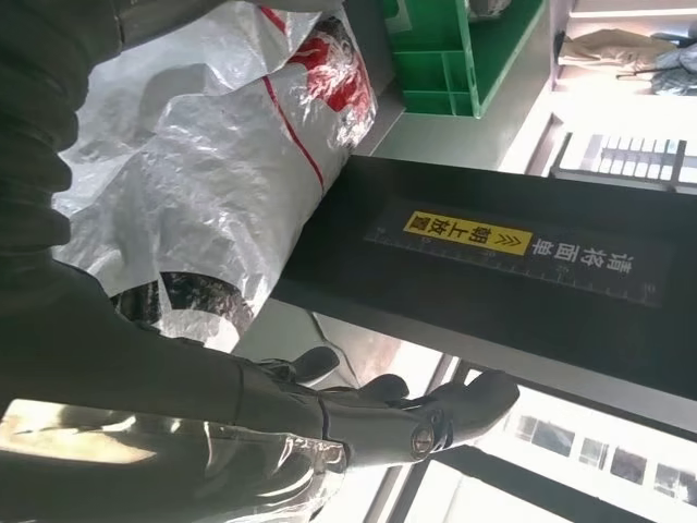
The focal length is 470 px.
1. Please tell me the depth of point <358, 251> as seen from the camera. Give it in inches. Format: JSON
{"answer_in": 14.0}
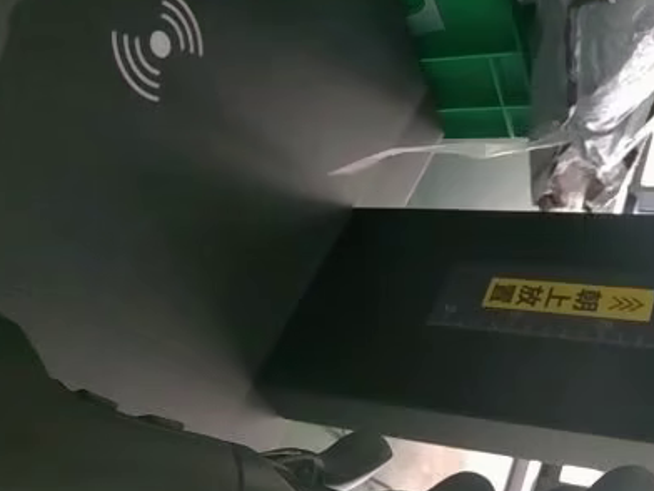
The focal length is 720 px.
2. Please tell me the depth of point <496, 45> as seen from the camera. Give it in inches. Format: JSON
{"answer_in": 21.5}
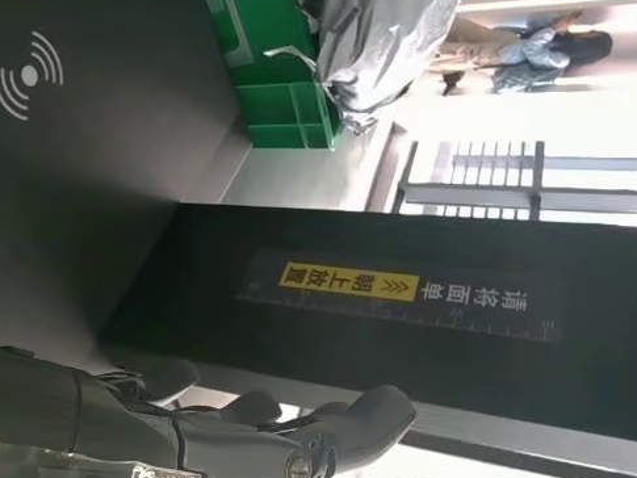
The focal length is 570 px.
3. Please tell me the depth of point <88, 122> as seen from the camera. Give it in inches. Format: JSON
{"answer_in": 14.9}
